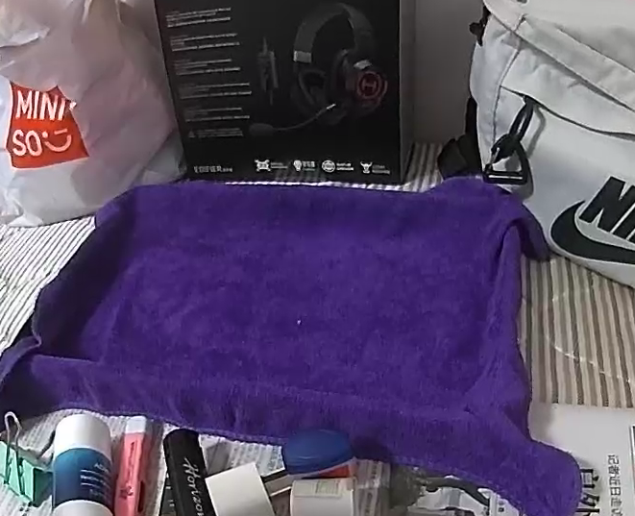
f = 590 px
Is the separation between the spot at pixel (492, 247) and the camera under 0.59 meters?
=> yep
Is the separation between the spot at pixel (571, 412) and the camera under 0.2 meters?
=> nope
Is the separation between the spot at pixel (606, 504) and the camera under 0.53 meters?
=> yep
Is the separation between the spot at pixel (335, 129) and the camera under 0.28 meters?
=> nope
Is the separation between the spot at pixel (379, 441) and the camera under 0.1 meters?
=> nope
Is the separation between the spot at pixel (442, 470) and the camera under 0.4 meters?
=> yep
